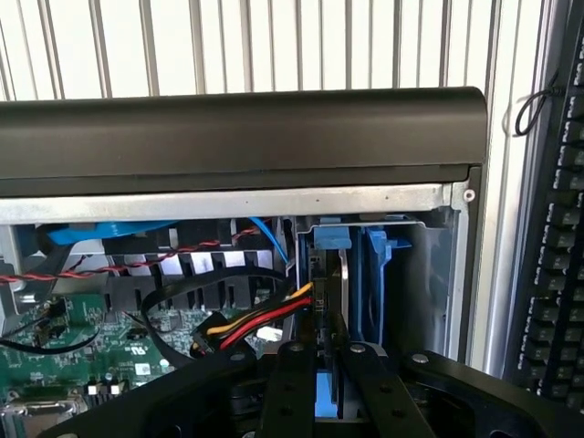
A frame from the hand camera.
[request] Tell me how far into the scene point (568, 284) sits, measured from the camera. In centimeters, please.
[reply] Around 30.6 centimeters
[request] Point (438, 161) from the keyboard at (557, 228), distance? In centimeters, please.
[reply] Around 22.7 centimeters
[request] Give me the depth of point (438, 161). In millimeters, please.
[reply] Around 141 millimeters
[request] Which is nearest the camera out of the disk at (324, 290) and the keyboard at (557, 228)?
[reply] The disk
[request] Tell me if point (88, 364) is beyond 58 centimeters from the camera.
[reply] No
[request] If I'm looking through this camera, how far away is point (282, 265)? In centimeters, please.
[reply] Around 22.5 centimeters
